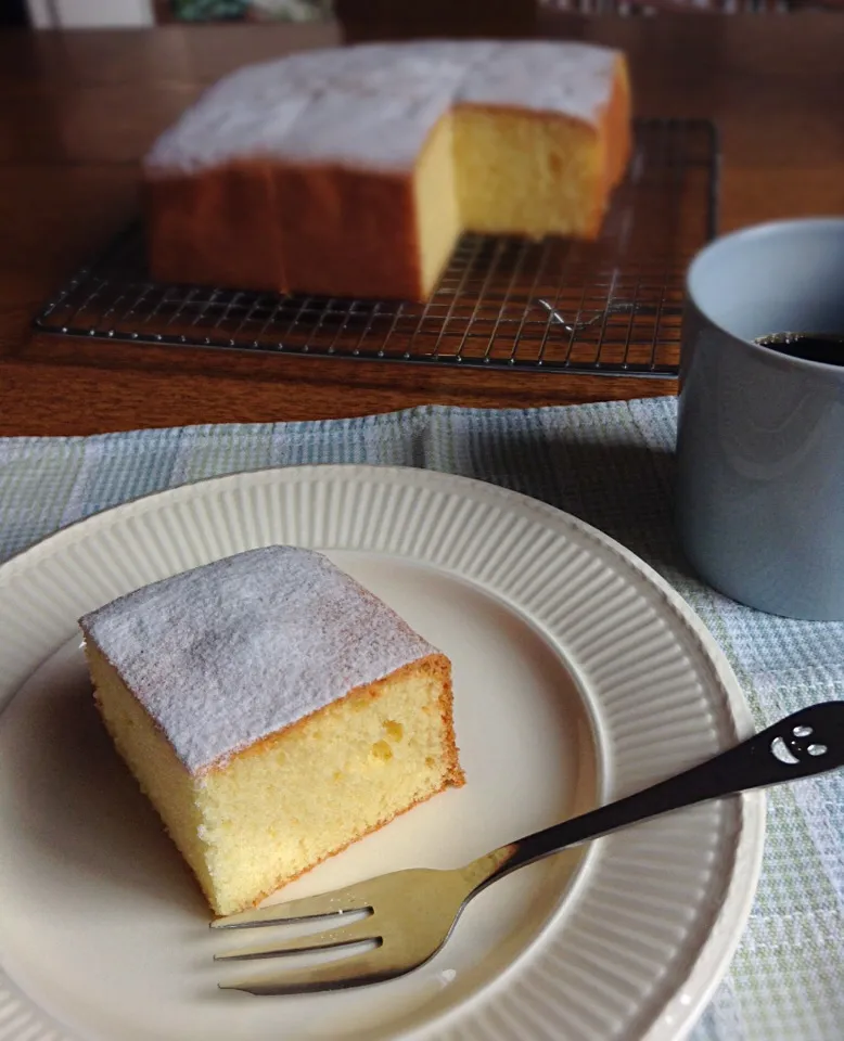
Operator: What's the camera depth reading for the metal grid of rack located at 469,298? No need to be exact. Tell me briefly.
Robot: 65 centimeters from the camera.
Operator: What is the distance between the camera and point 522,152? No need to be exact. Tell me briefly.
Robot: Somewhere near 70 centimeters.
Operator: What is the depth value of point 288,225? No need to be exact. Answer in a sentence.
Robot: It's roughly 65 centimeters from the lens.
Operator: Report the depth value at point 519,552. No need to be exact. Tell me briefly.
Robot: 49 centimeters, roughly.
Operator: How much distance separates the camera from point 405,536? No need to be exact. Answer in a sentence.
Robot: Point 405,536 sits about 49 centimeters away.
